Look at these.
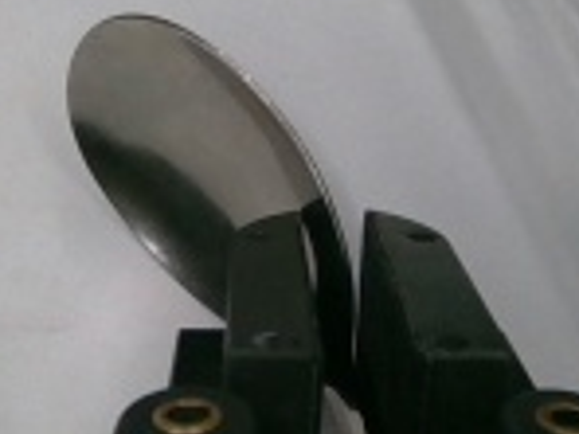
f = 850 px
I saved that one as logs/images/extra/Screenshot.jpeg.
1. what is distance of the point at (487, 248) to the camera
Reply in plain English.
It's roughly 12.5 centimetres from the lens.
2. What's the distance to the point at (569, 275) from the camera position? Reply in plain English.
Approximately 12.5 centimetres.
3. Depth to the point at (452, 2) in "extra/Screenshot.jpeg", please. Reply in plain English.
I'd say 14.4 centimetres.
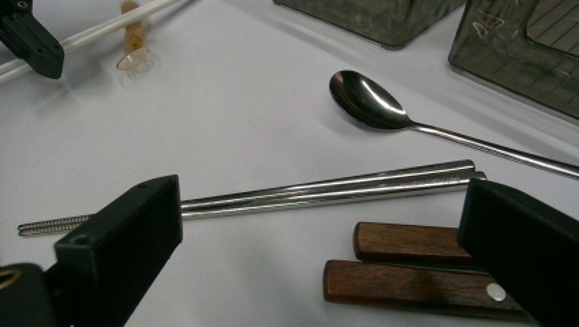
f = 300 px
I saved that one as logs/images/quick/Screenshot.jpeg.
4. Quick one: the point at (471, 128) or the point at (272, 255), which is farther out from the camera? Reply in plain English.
The point at (471, 128), I'd say.
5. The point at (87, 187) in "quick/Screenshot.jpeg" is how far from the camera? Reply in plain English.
It's roughly 17.5 centimetres from the lens.
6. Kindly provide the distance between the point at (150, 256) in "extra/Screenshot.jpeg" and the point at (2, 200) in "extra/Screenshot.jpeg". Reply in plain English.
approx 3.1 centimetres
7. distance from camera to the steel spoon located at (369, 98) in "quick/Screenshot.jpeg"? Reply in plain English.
Around 16.7 centimetres.
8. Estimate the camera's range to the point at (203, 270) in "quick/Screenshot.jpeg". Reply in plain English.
It's about 13.3 centimetres away.
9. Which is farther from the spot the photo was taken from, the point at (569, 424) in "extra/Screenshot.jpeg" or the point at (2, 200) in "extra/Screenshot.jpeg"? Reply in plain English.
The point at (2, 200) in "extra/Screenshot.jpeg", by depth.
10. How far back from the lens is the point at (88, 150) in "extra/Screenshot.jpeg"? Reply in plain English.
The point at (88, 150) in "extra/Screenshot.jpeg" sits about 11.2 centimetres away.
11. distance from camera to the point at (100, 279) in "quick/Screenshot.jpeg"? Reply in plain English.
The depth is 5.5 centimetres.
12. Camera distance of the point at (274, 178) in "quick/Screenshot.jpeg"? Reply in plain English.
Roughly 15.9 centimetres.
